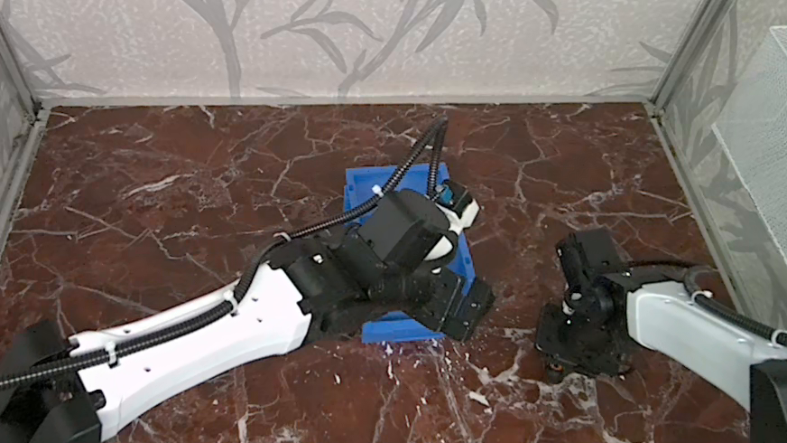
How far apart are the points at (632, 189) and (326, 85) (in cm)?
56.4
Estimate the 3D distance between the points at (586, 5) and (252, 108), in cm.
61.3
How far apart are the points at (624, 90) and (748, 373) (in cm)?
89.3
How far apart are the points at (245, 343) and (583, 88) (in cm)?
98.9
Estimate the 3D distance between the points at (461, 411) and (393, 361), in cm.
11.0
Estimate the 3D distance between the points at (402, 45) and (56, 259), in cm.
68.1
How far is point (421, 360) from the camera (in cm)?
92.2
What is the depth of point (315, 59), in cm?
120.9
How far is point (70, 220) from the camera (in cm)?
108.0
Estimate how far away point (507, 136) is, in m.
1.192
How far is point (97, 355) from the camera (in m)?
0.458
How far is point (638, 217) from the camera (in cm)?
108.2
